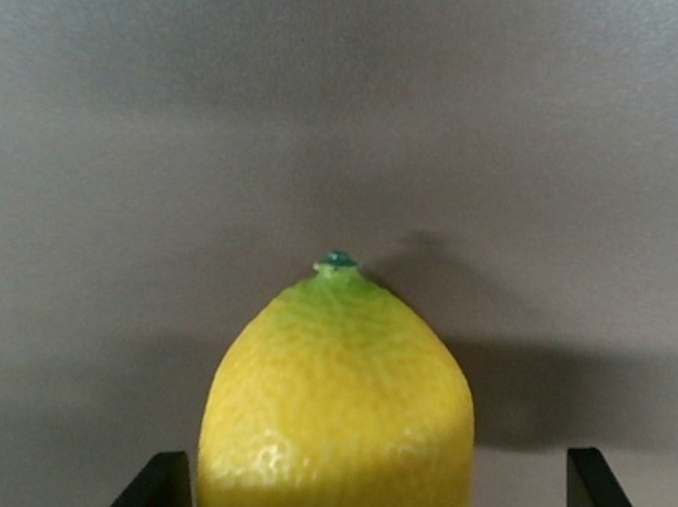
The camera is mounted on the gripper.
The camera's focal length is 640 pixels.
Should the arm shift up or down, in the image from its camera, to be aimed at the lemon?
Up.
